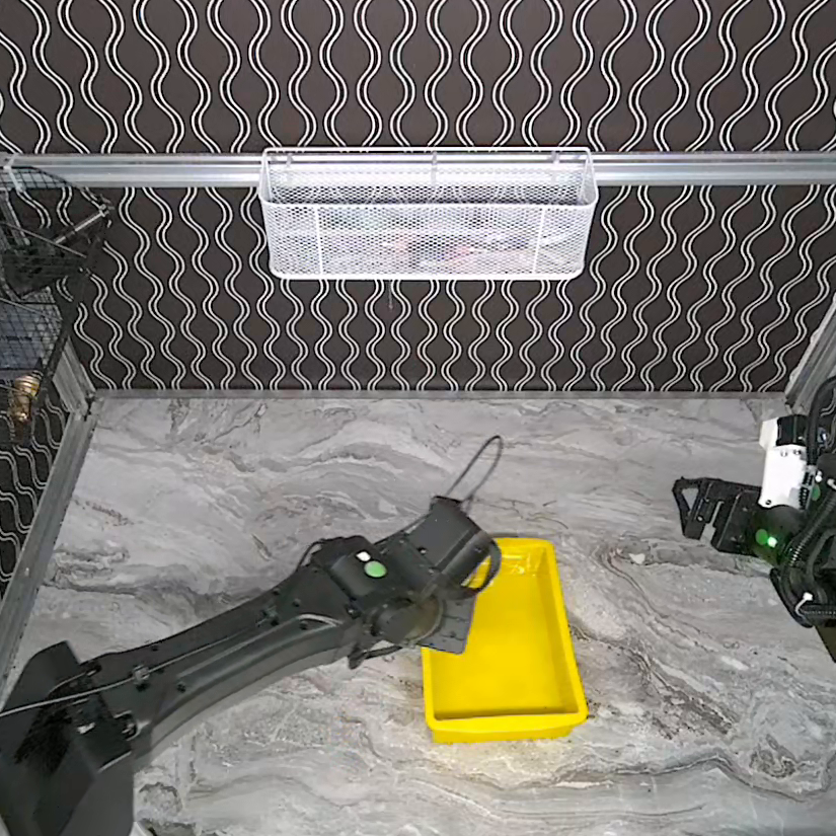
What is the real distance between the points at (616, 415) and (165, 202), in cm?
74.3
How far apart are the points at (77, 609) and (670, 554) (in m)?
0.80
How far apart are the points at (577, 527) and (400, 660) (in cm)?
32.1
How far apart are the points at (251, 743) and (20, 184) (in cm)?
74.0
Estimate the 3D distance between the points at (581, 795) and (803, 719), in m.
0.29
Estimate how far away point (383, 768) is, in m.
0.86
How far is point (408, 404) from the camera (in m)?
1.22
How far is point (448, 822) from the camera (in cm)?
82.7
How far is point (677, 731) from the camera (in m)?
0.89
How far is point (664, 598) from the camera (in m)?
1.00
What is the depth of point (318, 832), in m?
0.82
